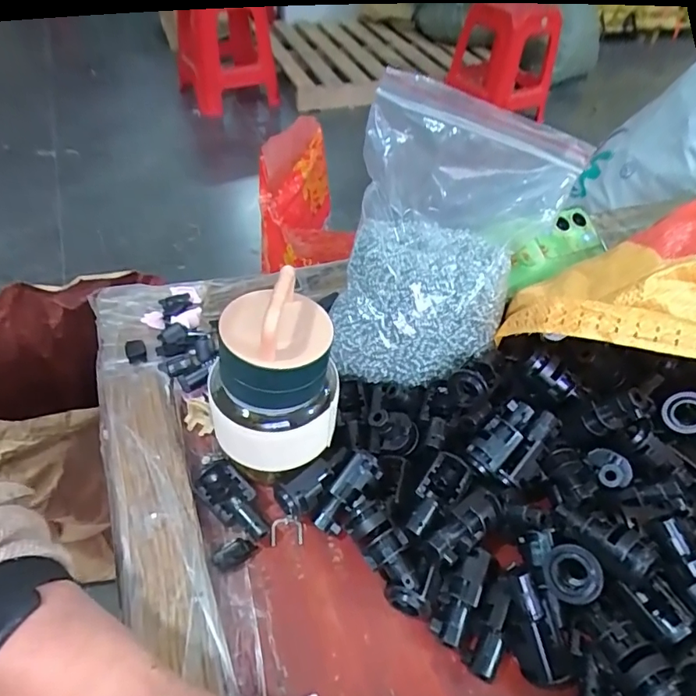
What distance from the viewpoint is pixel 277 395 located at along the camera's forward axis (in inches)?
10.25

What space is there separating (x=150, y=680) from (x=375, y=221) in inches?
11.48

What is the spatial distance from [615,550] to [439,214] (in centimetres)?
23.8

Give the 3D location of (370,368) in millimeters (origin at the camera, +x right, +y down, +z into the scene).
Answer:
(15, 14, 344)

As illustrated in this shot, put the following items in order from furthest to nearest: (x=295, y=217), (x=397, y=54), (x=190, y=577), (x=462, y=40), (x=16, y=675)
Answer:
(x=397, y=54) > (x=462, y=40) > (x=295, y=217) > (x=190, y=577) > (x=16, y=675)

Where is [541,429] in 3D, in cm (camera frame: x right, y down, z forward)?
(12.0, 5.0, 30.7)

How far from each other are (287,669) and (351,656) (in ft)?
0.111

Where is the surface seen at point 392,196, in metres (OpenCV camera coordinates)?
(0.030, -0.104, 0.340)

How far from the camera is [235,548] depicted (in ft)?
0.958

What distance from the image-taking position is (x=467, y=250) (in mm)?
342

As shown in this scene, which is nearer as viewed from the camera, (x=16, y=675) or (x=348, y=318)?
(x=16, y=675)

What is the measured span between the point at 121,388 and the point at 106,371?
0.68 inches

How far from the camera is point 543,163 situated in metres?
0.357

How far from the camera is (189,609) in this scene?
0.255 metres

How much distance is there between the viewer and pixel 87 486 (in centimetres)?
61.2

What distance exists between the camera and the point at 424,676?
0.260 m

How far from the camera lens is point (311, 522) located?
30.0 centimetres

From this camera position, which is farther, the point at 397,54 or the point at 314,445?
the point at 397,54

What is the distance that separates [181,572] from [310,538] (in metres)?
0.075

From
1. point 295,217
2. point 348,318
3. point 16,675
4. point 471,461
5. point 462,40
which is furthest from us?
point 462,40

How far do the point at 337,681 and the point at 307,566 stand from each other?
5.9 centimetres

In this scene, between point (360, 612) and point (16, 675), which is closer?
point (16, 675)

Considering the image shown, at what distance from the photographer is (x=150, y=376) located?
13.96 inches
